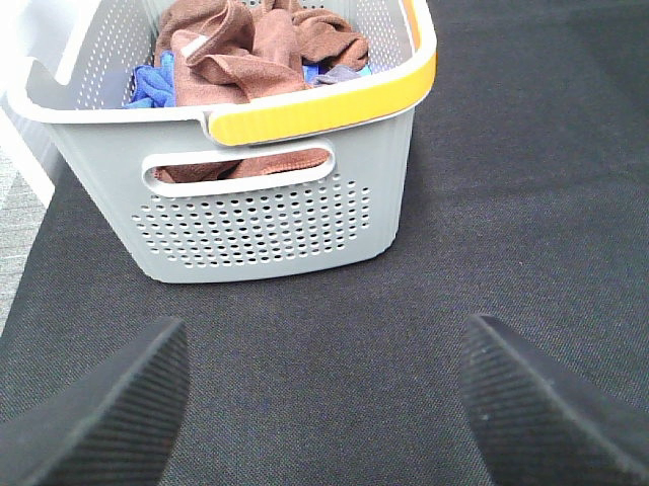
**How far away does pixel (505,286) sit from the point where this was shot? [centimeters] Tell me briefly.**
The distance from the camera to pixel (505,286) is 41 centimeters.

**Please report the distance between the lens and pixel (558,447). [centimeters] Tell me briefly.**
The range from the camera to pixel (558,447) is 8 centimeters.

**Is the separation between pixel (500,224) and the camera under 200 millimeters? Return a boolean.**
false

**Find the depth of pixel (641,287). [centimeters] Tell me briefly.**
The camera is separated from pixel (641,287) by 40 centimeters.

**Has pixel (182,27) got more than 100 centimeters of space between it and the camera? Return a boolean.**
false

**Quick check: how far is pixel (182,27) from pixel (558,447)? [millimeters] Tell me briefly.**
The actual distance between pixel (182,27) and pixel (558,447) is close to 576 millimeters.

